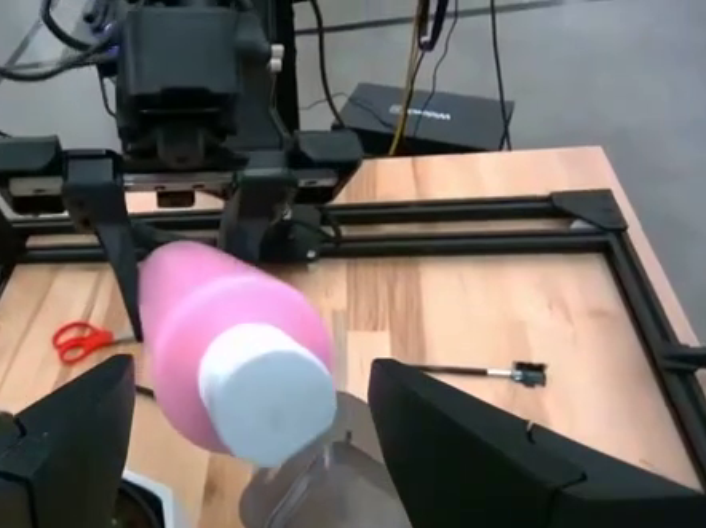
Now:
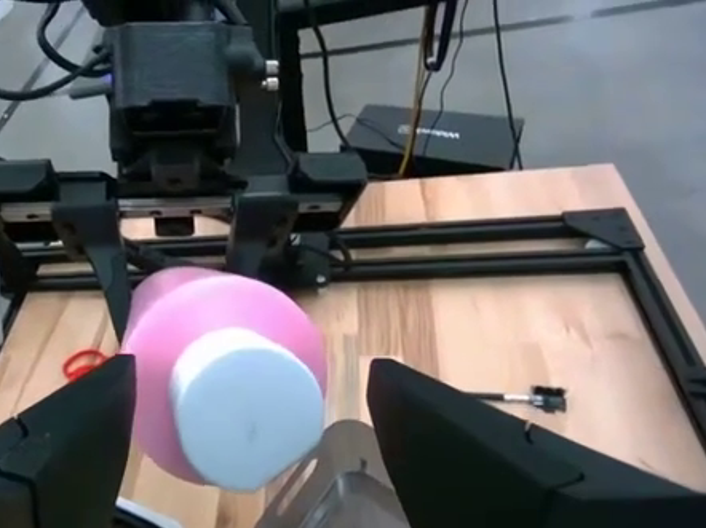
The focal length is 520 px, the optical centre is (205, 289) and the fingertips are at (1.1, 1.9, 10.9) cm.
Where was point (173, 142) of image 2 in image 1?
[178, 121]
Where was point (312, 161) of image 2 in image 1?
[311, 141]
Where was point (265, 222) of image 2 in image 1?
[266, 200]
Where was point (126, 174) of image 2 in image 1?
[131, 150]
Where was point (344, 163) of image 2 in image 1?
[341, 143]
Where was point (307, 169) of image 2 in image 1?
[306, 149]
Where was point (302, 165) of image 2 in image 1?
[301, 144]
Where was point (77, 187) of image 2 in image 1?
[85, 164]
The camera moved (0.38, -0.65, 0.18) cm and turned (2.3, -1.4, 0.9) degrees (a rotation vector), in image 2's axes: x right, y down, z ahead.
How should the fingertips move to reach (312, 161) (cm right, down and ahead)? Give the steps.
In image 1: (311, 141)
Lens distortion: small
With the camera's turn undone = (311, 141) rotated by (-2.3, 1.4, -0.9) degrees = (321, 161)
Shift in x = 321 - 312 = 9 px, too small to triangulate
Depth: about 24.5 cm
Right of the camera = (x - centre x) * depth / focal length = (312 - 205) * 24.5 / 520 = 5.0 cm
Down from the camera = (y - centre y) * depth / focal length = (161 - 289) * 24.5 / 520 = -6.0 cm
From the fingertips = (right, down, depth) - fingertips = (5.0, -6.0, 24.5) - (1.1, 1.9, 10.9) = (3.9, -7.9, 13.6) cm
Would closing now pinch that exact spot? no
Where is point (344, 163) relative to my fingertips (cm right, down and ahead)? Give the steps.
In image 1: (341, 143)
Lens distortion: small
With the camera's turn undone = (341, 143) rotated by (-2.3, 1.4, -0.9) degrees = (351, 162)
Shift in x = 351 - 344 = 7 px, too small to triangulate
Depth: about 24.6 cm
Right of the camera = (x - centre x) * depth / focal length = (344 - 205) * 24.6 / 520 = 6.6 cm
Down from the camera = (y - centre y) * depth / focal length = (163 - 289) * 24.6 / 520 = -6.0 cm
From the fingertips = (right, down, depth) - fingertips = (6.6, -6.0, 24.6) - (1.1, 1.9, 10.9) = (5.5, -7.9, 13.7) cm
Would closing now pinch that exact spot? no
